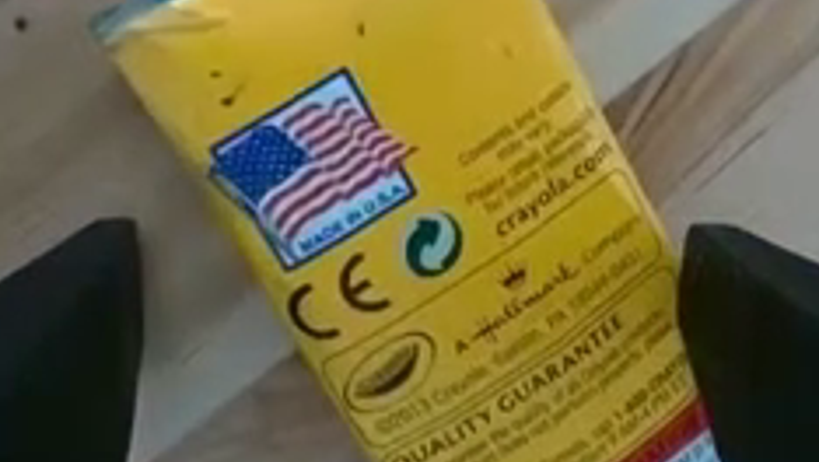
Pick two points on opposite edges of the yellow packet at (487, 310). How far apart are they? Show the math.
True size: about 3.2 cm
Edge pixels: (335, 405), (653, 207)
Size in the image = sqrt((653 - 335)^2 + (405 - 207)^2) = 375 px
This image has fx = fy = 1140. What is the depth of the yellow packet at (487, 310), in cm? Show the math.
Distance = focal length * true size / size in the image = 1140 * 3.2 / 375 = 9.7 cm
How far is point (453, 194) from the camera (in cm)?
9.3
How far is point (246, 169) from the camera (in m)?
0.09
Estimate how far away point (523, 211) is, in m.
0.09
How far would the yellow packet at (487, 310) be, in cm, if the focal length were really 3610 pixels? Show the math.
Distance = focal length * true size / size in the image = 3610 * 3.2 / 375 = 30.8 cm
